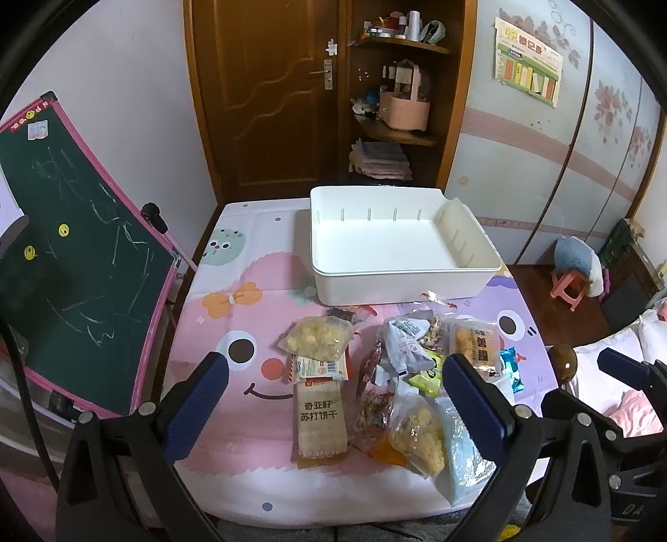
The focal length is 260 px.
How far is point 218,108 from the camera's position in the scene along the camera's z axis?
1164 millimetres

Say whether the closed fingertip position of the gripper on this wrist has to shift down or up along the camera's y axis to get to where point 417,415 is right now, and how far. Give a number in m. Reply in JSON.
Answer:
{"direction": "down", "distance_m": 0.123}

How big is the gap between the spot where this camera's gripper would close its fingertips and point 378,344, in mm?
201

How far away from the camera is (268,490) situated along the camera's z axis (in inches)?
9.15

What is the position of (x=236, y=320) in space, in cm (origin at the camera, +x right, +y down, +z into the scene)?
(-15.6, 6.2, 39.6)

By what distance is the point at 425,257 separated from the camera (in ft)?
1.62

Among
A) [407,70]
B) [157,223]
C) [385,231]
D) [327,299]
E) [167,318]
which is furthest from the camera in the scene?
[167,318]

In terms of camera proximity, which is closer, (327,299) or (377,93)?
(327,299)

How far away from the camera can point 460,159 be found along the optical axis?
88.7 centimetres

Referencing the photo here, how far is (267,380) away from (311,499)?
0.580 ft

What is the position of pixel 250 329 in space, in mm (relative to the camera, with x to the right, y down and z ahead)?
(-128, 74, 387)

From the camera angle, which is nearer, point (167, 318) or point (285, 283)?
point (285, 283)

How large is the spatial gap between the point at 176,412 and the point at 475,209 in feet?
4.40

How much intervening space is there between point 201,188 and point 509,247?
1946 mm

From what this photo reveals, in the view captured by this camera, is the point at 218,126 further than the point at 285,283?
Yes

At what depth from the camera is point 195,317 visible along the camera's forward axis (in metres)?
0.40

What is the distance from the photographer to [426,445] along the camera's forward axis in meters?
0.24

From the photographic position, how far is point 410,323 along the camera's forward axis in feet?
1.04

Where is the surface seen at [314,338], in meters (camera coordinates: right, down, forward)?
(-0.023, 0.072, 0.326)

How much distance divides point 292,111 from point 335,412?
1.52 meters

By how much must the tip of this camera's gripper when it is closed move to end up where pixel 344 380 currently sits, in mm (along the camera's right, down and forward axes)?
(18, 96, 195)

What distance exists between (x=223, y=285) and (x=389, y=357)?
1.040ft

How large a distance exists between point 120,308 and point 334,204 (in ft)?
1.80

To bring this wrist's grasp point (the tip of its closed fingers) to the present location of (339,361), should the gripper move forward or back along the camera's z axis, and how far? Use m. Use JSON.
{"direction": "forward", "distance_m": 0.197}

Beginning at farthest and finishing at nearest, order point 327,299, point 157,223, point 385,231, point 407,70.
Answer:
point 407,70 → point 157,223 → point 385,231 → point 327,299

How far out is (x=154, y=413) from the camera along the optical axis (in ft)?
0.20

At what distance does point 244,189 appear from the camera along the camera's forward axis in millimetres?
1631
